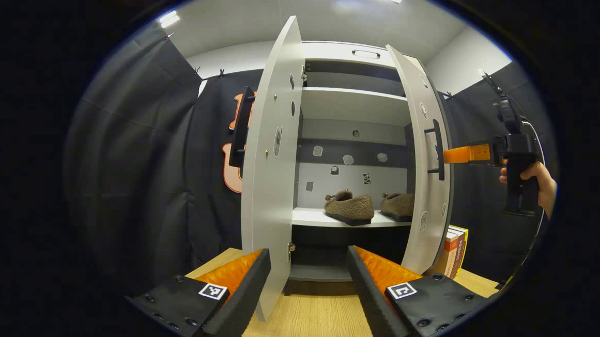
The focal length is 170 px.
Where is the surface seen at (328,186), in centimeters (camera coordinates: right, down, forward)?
(13.2, 9.2, 75.3)

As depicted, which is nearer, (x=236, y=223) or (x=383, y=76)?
(x=383, y=76)

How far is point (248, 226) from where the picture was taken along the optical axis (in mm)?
179

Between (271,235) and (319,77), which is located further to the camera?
(319,77)

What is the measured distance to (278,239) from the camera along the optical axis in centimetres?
30.2

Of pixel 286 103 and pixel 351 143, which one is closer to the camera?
pixel 286 103

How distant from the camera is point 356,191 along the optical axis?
73.6 centimetres

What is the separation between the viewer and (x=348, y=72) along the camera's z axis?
581 millimetres

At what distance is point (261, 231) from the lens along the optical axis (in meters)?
0.209

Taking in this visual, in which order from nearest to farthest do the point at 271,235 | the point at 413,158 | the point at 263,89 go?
the point at 263,89 < the point at 271,235 < the point at 413,158

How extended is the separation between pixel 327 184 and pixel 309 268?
0.432 metres

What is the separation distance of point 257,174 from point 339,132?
0.648 metres

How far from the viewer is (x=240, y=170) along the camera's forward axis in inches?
34.07

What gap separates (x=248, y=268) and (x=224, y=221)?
0.933 meters

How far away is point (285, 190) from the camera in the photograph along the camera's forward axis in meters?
0.361

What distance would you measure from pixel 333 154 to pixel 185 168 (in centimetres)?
80.1

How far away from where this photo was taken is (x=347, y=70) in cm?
56.7

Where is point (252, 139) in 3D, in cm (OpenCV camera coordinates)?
(-5.7, -3.9, 18.8)

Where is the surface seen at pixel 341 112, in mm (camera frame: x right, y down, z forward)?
(182, -285, 678)

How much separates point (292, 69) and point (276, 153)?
0.246 metres

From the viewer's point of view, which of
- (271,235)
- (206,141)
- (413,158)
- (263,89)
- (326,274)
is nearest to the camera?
(263,89)

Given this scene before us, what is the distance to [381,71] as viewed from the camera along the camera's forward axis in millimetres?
521

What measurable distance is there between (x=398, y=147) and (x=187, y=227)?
1.259 meters
